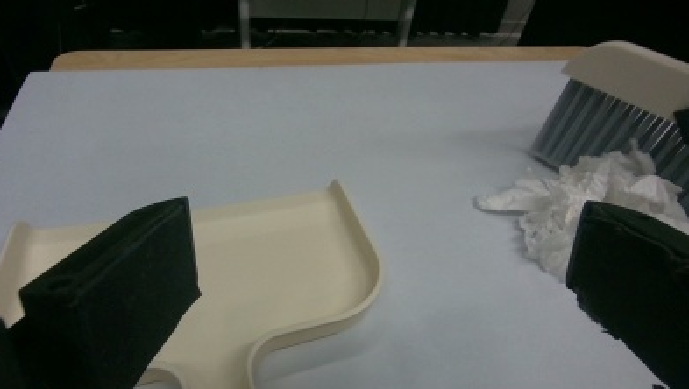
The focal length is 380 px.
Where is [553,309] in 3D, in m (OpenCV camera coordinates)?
(0.117, 0.065, 0.212)

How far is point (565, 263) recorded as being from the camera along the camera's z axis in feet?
0.777

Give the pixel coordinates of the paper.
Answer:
(579,198)

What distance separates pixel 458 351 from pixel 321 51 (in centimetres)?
42.0

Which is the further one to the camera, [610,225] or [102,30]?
[102,30]

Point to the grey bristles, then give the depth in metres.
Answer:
(605, 120), 0.275 metres

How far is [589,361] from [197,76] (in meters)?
0.376

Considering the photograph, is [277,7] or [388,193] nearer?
[388,193]

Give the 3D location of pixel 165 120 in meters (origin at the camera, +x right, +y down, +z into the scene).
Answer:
(-0.143, -0.060, 0.305)

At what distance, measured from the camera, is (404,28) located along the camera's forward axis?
6.054 feet

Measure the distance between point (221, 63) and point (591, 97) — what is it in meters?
0.364

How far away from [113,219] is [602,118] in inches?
13.19

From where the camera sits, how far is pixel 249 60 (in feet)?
1.469

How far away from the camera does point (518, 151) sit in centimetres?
33.4

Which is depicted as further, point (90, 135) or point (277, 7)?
point (277, 7)

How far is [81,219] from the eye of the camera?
21.9 centimetres

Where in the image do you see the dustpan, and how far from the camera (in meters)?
(272, 268), 0.210 meters

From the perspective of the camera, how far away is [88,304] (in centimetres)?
5.5

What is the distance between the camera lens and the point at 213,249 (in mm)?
214

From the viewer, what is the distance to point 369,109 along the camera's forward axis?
0.357m
